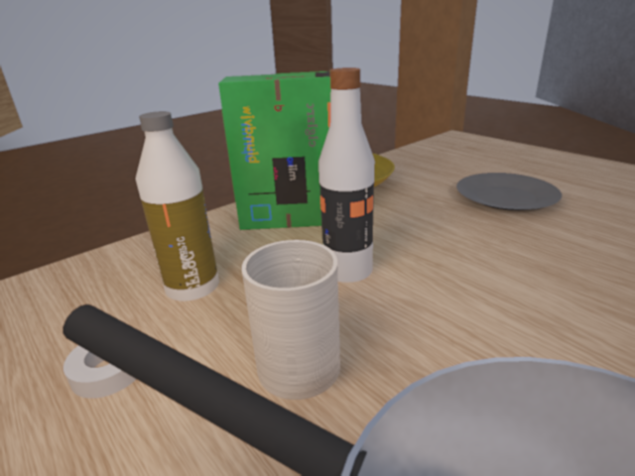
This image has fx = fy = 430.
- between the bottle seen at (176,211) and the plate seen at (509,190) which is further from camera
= plate
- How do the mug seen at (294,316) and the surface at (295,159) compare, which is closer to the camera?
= mug seen at (294,316)
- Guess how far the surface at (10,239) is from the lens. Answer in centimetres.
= 231.2
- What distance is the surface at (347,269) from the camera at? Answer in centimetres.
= 49.9
